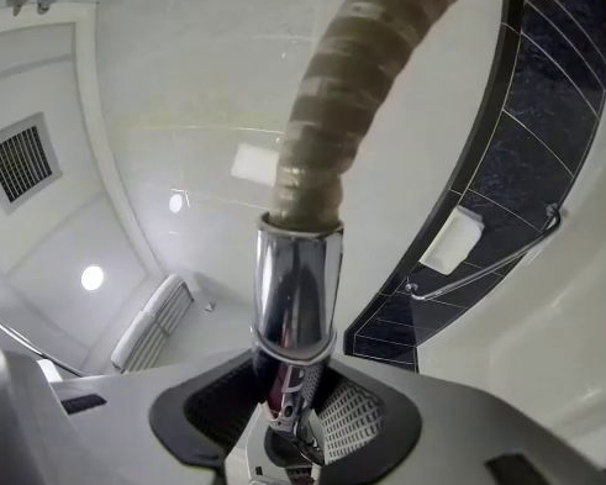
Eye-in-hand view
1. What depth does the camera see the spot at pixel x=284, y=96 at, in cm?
38.2 cm
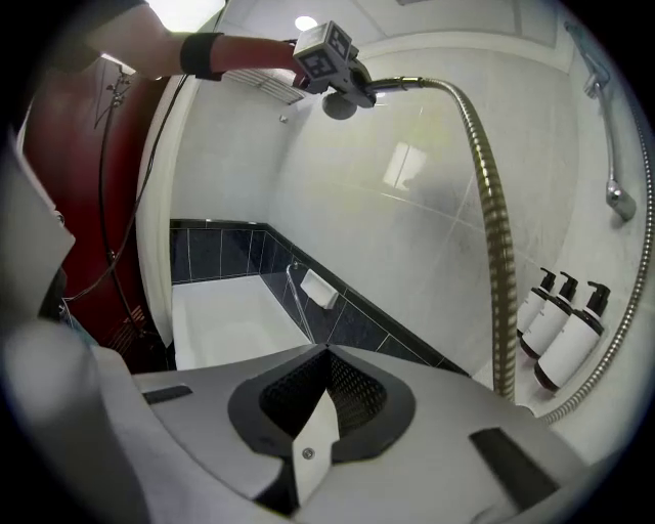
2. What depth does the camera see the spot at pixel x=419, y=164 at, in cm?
42.3 cm
